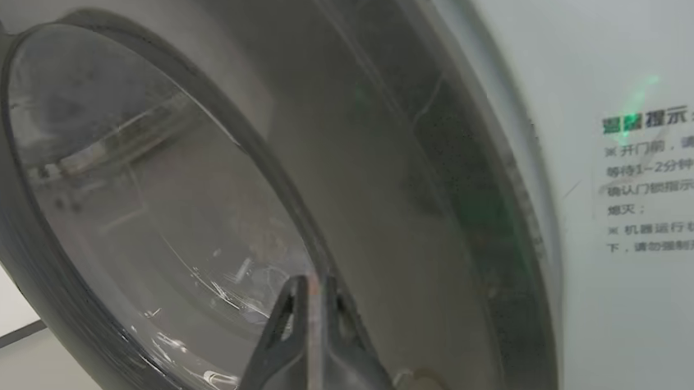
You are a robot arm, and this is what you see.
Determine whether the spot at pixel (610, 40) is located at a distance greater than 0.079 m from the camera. yes
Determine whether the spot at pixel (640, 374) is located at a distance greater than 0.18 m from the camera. no
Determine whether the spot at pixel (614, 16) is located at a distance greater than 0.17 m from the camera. no
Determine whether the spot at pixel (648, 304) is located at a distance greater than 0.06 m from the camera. yes
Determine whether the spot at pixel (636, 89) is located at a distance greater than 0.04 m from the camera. yes
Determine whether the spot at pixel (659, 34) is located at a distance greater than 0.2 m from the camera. no
